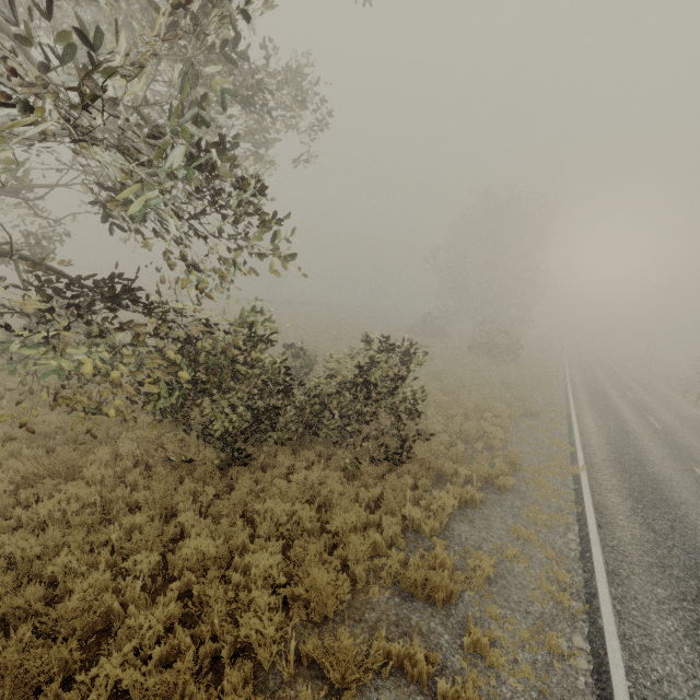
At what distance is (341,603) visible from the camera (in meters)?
5.46

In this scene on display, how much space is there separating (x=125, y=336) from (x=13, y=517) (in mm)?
14414

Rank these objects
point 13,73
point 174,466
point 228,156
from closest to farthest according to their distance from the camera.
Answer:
point 13,73, point 228,156, point 174,466

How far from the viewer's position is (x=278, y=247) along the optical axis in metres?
5.36

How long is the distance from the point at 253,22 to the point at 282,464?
31.5 ft

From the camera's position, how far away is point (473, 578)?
618cm

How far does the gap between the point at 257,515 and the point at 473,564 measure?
4.02 meters

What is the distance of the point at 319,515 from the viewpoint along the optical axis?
7512 millimetres

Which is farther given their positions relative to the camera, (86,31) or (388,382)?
(388,382)

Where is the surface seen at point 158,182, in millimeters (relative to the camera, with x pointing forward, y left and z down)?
(3721, 2041, -1785)

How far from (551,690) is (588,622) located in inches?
64.1

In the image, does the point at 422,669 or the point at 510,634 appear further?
the point at 510,634

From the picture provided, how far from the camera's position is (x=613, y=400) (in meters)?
21.4

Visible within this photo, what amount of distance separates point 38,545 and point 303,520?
422 cm

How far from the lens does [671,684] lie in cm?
474

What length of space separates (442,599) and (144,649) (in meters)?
4.18

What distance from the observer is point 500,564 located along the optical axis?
22.0 ft

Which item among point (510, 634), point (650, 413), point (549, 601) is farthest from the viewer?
point (650, 413)

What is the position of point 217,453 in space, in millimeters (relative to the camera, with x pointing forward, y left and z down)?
(8977, 3408, 2651)

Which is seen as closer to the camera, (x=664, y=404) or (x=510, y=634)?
(x=510, y=634)

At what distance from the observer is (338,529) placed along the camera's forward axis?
6.56 metres

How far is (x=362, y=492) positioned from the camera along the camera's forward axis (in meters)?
8.09
